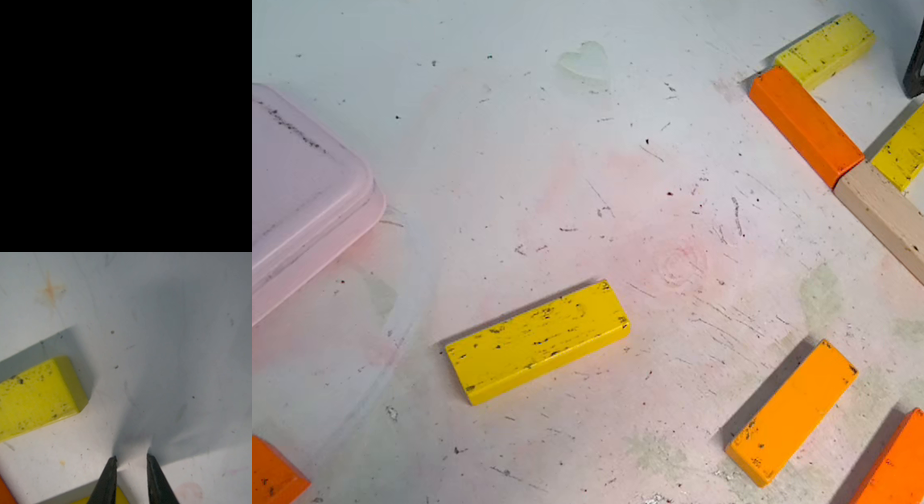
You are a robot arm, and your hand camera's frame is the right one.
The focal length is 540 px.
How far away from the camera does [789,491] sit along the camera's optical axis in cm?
25.7

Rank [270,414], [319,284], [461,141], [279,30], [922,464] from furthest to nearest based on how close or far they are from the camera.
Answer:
[279,30]
[461,141]
[319,284]
[270,414]
[922,464]

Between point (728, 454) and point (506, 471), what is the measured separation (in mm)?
113

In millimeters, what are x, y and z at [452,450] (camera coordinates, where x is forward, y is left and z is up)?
(274, 64, -92)

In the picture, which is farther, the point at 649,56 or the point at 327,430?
the point at 649,56

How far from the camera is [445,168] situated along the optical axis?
0.357 m

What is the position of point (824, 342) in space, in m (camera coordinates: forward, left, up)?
(0.286, -0.134, -0.047)

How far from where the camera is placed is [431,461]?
0.890ft

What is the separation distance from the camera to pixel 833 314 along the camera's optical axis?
31.0cm

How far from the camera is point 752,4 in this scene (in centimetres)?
44.0

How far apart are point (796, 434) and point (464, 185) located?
23.1 centimetres

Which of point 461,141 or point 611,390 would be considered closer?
point 611,390

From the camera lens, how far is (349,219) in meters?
0.317

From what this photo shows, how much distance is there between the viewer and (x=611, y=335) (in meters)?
0.291

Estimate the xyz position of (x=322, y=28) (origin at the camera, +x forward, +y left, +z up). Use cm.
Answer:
(40.7, 15.1, 11.8)

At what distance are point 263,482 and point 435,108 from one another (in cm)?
21.5

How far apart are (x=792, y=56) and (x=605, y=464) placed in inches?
11.65

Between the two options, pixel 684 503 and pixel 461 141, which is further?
pixel 461 141

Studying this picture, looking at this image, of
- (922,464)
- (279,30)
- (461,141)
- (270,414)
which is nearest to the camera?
(922,464)

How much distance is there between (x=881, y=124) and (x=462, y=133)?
0.288m

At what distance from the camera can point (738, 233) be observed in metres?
0.338

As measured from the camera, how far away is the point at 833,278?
323mm

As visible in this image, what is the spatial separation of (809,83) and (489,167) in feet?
0.740
